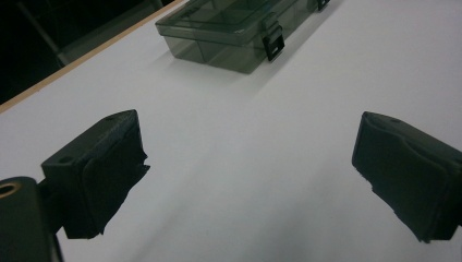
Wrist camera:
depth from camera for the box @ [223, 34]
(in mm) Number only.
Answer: 218
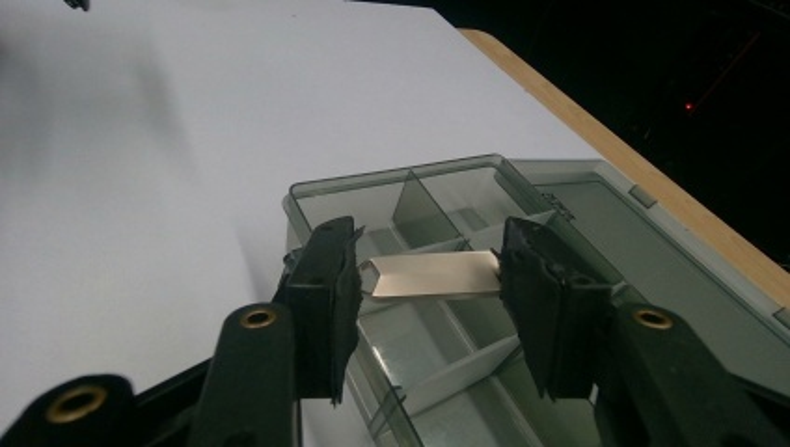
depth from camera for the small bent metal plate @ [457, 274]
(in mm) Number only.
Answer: 92
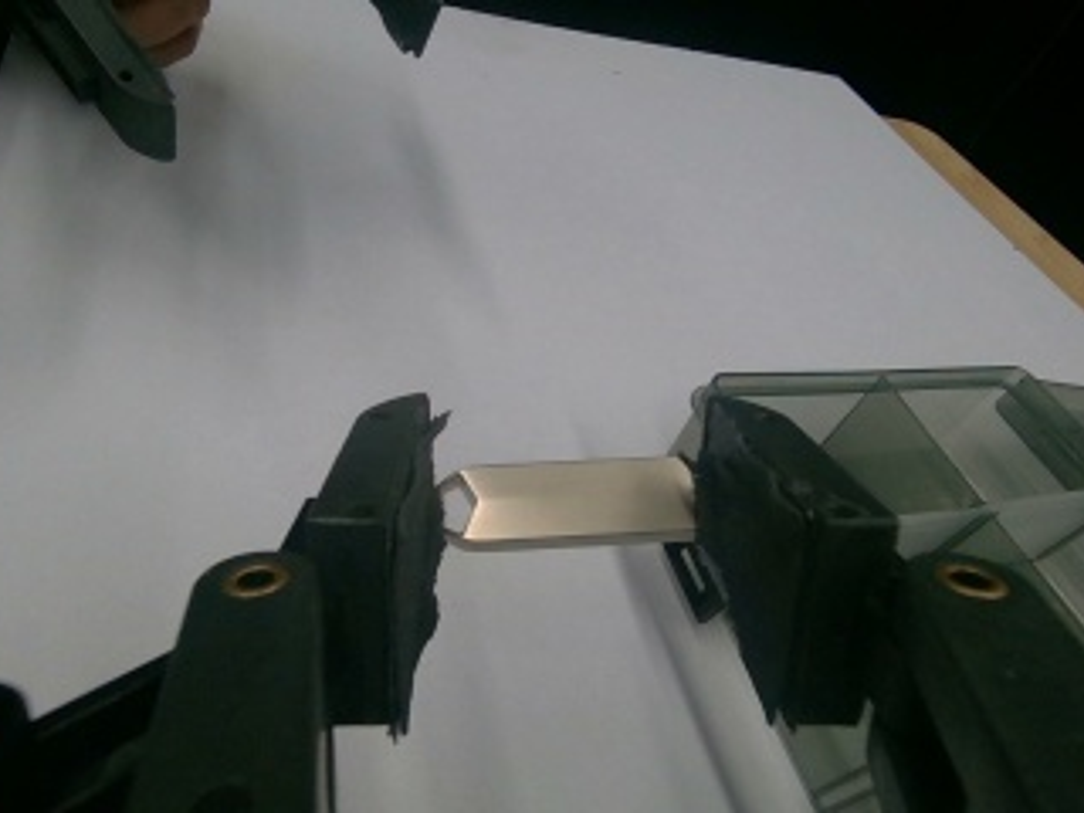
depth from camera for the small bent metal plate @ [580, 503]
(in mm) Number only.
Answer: 90
